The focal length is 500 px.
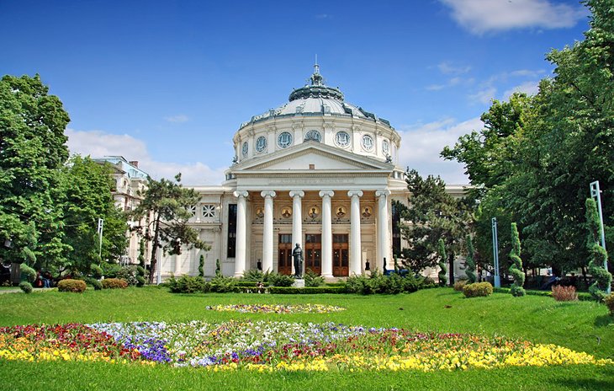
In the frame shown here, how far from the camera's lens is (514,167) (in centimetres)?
2970

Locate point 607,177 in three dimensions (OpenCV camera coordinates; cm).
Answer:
(1507, -91, 2497)

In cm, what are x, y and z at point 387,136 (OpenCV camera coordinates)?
(1039, -756, 6444)

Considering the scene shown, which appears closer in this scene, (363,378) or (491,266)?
(363,378)

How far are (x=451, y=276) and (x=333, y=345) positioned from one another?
3365 cm

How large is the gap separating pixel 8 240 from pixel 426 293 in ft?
96.1

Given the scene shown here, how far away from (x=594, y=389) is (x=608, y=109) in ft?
57.3

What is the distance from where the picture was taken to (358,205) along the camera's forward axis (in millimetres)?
49875

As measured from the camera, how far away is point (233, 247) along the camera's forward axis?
191ft

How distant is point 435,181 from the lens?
153 feet

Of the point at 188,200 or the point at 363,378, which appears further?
the point at 188,200

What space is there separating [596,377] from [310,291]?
27.8 metres

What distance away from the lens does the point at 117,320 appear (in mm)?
16828

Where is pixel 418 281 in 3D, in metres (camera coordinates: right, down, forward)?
(7.89, 6.11, 35.28)

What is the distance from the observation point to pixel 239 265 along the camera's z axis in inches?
1971

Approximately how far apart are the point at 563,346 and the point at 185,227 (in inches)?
1533

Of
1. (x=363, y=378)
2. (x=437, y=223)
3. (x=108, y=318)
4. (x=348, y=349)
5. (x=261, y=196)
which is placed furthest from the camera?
(x=261, y=196)

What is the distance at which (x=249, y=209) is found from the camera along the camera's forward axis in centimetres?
5447

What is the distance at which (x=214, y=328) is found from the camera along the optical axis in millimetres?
15469

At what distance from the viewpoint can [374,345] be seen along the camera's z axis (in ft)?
40.8

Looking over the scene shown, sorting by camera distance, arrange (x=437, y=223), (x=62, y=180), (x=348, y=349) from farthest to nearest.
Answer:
(x=437, y=223)
(x=62, y=180)
(x=348, y=349)

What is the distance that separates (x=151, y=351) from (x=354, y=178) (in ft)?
131

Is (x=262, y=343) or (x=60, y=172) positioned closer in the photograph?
(x=262, y=343)
